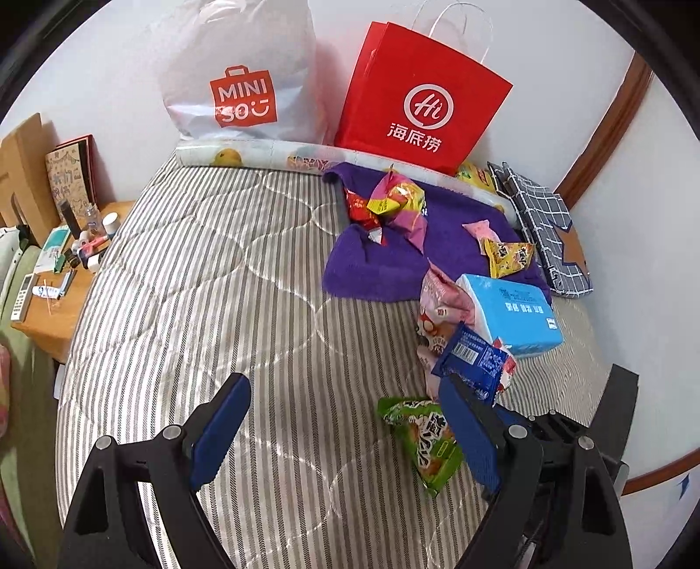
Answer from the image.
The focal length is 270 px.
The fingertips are 8.8 centimetres off the bed.
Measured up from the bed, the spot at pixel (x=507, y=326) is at 5.9 centimetres.
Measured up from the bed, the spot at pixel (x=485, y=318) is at 5.7 centimetres.
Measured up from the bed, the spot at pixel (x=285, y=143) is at 4.9 centimetres.
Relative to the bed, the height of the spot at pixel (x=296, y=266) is 0.0 centimetres.
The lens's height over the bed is 21.1 centimetres.
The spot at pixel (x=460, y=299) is 6.9 centimetres above the bed.
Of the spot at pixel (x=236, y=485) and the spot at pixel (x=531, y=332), the spot at pixel (x=531, y=332) is higher.
